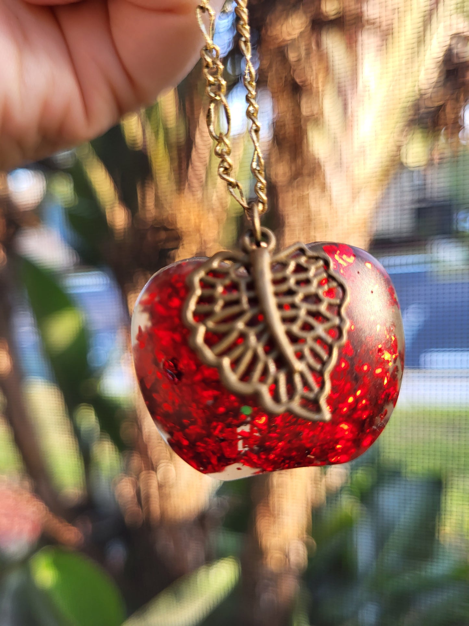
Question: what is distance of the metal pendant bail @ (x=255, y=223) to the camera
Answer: About 9.6 cm.

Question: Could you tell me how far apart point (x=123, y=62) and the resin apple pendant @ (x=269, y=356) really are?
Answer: About 7.0 cm.

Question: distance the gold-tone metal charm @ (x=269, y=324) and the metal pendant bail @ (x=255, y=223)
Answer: About 1.7 cm.

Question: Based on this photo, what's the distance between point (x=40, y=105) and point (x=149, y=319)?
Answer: About 5.4 cm.

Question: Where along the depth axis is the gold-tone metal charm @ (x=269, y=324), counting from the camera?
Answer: About 8.8 cm.

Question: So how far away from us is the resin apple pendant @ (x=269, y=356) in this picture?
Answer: About 8.8 cm.

